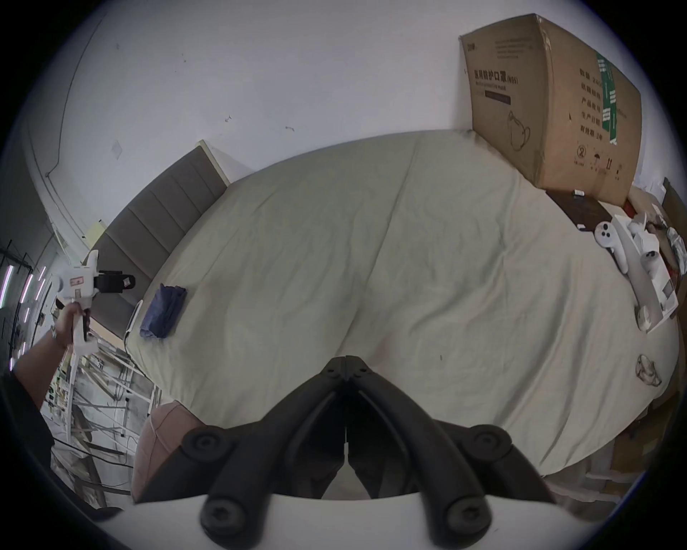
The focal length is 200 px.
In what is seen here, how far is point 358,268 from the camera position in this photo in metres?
0.35

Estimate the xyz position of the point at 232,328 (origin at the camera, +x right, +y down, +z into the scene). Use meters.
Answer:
(-0.217, 0.103, 0.350)

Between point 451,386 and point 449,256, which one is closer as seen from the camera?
point 451,386

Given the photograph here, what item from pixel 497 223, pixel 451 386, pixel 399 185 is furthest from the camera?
pixel 399 185

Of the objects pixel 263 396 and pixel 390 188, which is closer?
pixel 263 396

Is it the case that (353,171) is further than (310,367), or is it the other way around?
(353,171)

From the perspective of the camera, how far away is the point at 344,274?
34.8cm

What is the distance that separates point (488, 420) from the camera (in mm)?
155

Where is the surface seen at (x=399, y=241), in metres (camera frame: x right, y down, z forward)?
(0.103, -0.061, 0.359)

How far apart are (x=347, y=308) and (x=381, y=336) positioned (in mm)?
70

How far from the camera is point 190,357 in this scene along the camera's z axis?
336 millimetres

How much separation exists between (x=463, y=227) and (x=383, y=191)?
0.23 meters

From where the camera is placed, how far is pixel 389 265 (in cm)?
33.2

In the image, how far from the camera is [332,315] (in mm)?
306

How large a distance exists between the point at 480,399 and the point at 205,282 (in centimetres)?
64.0

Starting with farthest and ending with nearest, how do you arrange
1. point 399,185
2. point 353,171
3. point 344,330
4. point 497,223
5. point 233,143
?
point 233,143 > point 353,171 > point 399,185 > point 497,223 > point 344,330

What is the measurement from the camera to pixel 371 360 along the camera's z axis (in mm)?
248

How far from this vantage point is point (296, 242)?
0.45m

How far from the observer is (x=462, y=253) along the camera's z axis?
0.30m

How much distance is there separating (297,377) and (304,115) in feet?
3.66

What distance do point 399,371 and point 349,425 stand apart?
0.16 m

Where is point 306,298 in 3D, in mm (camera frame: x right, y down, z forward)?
(-64, 40, 341)

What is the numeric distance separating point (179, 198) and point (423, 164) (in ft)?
3.86
